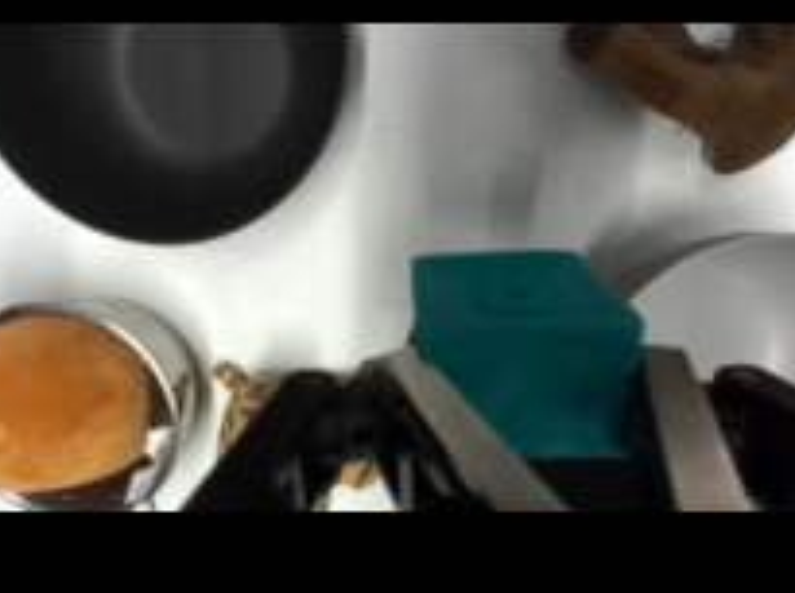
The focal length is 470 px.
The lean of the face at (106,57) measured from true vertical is 60°.
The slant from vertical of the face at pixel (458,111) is 90°.
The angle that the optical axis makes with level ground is 75°.
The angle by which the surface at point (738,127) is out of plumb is 55°.
